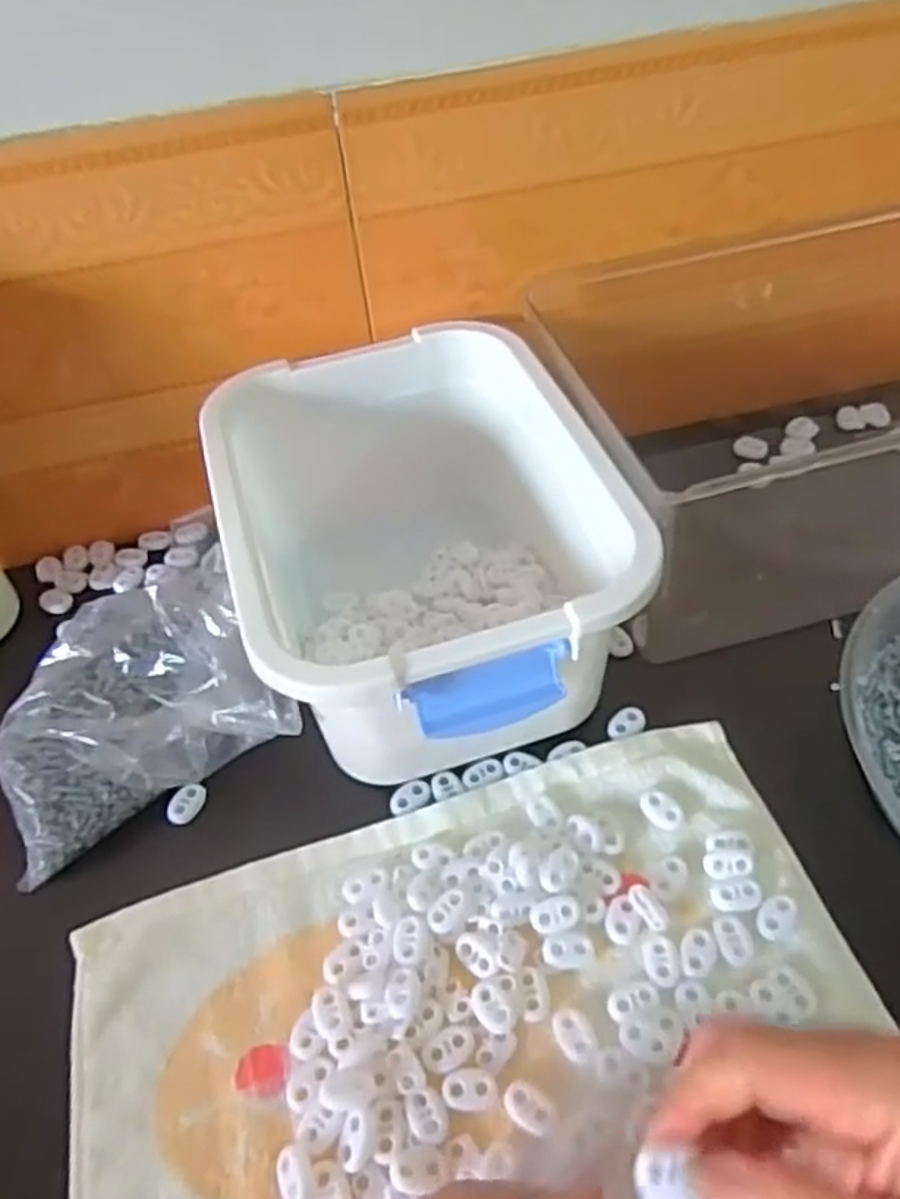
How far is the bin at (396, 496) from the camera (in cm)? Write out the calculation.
Edge pixels: (390, 340), (493, 756)
Real size ≈ 23.6 cm
Apparent size = √((493 - 390)² + (756 - 340)²) = 429 px
Focal length ≈ 860 px
Distance from the camera = focal length × real size / apparent size = 860 × 23.6 / 429 = 47.3 cm
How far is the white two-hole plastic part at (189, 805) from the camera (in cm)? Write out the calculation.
Edge pixels: (203, 785), (170, 823)
Real size ≈ 2.7 cm
Apparent size = √((203 - 170)² + (823 - 785)²) = 50 px
Distance from the camera = focal length × real size / apparent size = 860 × 2.7 / 50 = 46.4 cm
